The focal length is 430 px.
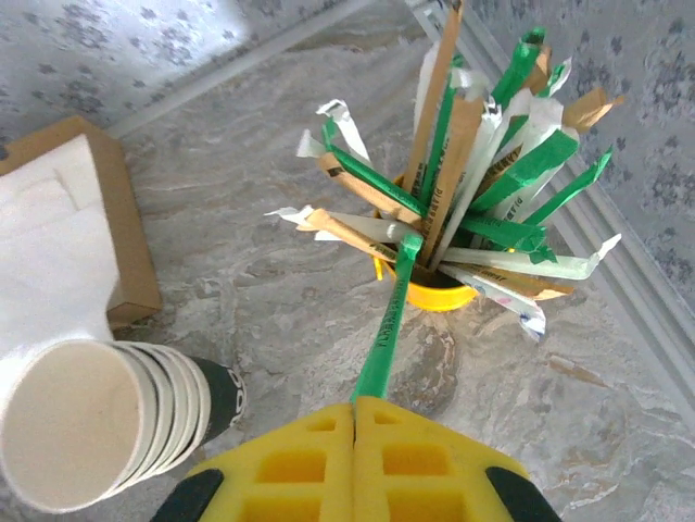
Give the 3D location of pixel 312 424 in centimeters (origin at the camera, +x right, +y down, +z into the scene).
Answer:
(-0.7, 3.1, 7.9)

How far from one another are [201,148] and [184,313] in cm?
18.1

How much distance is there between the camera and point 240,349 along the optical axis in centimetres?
40.6

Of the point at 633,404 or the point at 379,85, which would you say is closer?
the point at 633,404

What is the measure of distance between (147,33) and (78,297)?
27.5cm

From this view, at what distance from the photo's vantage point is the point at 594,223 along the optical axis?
0.40m

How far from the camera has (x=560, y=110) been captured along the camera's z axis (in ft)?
0.63

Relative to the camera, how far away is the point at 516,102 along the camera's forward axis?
0.20 meters

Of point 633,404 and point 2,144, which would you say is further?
point 2,144

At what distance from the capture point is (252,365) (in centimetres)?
40.1

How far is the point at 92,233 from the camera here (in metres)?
0.43

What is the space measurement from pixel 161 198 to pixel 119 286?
0.12 m

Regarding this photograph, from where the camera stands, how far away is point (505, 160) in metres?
0.23

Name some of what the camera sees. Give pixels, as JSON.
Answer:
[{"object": "green stick", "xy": [389, 315]}]

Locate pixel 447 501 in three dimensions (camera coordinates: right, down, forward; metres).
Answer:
(0.014, 0.034, 0.059)

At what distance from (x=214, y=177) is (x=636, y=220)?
42.9 centimetres

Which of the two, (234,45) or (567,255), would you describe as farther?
(234,45)

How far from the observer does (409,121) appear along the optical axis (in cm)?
43.2
